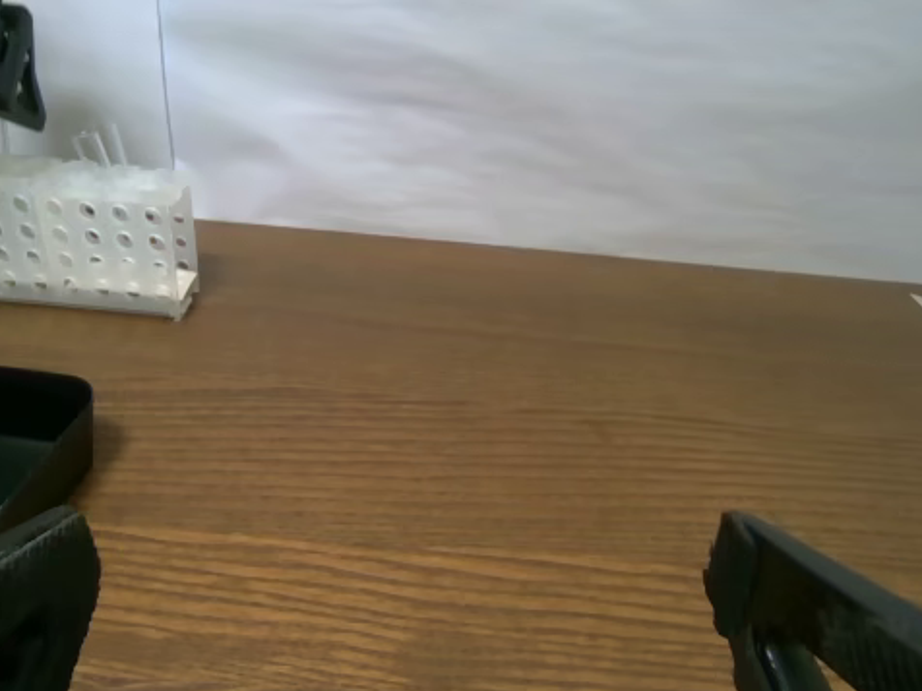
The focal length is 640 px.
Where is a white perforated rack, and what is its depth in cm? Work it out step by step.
Position in the image: (47, 231)
Edges: (42, 303), (54, 158)
Span in the image = √((54 − 42)² + (303 − 158)²) = 145 px
True span ≈ 10.3 cm
Distance = focal length × true span ÷ span in the image = 640 × 10.3 ÷ 145 = 45.5 cm
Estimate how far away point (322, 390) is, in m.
0.411
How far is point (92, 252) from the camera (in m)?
0.441
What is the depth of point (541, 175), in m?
0.591
